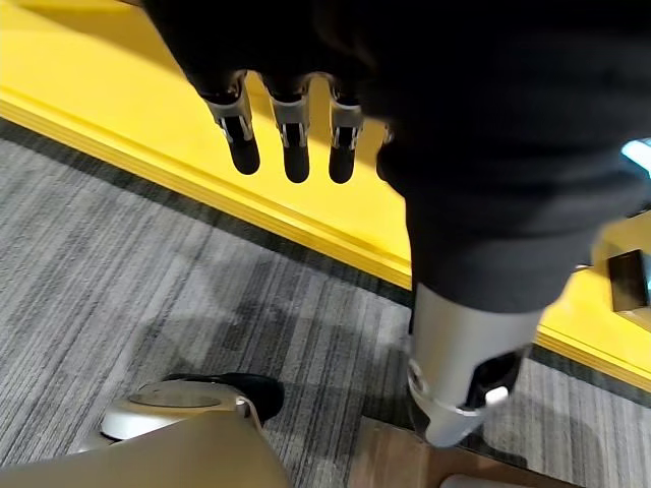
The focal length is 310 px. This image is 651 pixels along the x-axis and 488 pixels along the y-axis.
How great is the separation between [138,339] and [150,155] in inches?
11.78

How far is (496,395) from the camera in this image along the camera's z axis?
0.100 metres

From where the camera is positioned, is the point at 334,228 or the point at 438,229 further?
the point at 334,228

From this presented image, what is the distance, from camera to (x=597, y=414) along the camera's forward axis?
63.2 centimetres

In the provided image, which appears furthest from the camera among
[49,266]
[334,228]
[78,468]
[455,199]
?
[49,266]

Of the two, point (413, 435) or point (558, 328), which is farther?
point (413, 435)

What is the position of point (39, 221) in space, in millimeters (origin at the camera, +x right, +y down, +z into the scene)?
(-456, -50, 474)

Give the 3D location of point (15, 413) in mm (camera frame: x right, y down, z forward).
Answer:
(-420, 211, 399)

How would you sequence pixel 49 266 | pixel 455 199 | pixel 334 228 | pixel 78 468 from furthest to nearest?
pixel 49 266 → pixel 334 228 → pixel 78 468 → pixel 455 199

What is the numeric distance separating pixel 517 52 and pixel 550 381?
30.08 inches

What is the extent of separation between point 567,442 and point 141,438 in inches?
29.78

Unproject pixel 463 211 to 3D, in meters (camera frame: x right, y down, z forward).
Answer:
(0.025, -0.008, 0.061)

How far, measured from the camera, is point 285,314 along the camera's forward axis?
0.523m

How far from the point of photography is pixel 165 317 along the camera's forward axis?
1.570ft

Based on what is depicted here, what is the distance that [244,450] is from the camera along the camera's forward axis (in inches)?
5.81

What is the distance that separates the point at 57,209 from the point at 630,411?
1164 mm

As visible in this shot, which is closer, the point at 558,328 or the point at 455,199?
the point at 455,199

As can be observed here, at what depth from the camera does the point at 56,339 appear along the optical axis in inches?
17.34

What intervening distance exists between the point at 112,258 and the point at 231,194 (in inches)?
12.08

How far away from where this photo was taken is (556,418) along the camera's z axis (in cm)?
59.7

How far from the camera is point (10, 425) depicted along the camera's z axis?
0.393 m

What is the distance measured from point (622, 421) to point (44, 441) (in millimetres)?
1026

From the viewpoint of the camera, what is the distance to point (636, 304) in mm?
370
